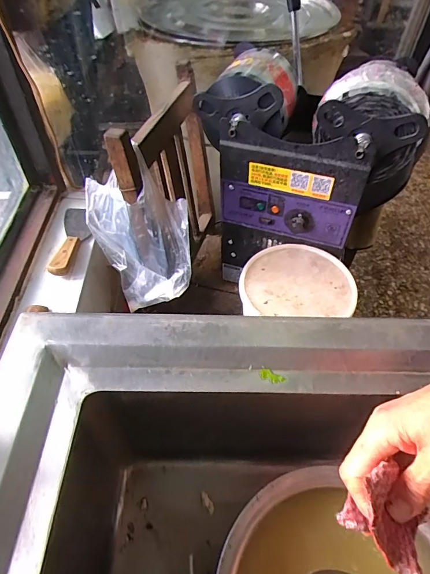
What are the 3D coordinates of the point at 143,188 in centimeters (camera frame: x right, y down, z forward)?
(-11.8, -16.0, 58.7)

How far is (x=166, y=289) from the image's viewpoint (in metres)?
0.714

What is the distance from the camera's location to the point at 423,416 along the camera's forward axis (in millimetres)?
275

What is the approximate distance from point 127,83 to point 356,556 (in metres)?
0.905

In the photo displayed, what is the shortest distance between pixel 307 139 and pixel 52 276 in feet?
1.976

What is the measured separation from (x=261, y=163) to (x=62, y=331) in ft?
1.443

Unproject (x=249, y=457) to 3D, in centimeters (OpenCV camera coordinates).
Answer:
(5.2, 25.8, 54.4)

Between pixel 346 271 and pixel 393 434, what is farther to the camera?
pixel 346 271

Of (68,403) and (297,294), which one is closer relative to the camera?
(68,403)

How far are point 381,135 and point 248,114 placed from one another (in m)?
0.220

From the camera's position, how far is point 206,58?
0.783m

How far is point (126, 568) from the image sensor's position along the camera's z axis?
46.6cm

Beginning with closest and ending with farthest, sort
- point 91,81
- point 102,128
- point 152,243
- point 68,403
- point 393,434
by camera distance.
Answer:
point 393,434 < point 68,403 < point 152,243 < point 91,81 < point 102,128

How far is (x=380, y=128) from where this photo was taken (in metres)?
0.559

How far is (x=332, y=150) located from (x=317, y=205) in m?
0.108

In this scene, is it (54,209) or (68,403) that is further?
(54,209)

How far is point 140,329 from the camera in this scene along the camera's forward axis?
398 mm

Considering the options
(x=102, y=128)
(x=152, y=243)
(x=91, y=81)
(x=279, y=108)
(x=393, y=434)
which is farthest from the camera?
(x=102, y=128)

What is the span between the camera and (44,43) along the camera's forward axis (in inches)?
28.61

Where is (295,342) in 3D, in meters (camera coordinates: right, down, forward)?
(0.086, 0.060, 0.388)

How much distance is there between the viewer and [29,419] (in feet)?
1.119

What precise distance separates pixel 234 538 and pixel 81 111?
2.821 feet

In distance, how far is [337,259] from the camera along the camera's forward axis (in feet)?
2.313
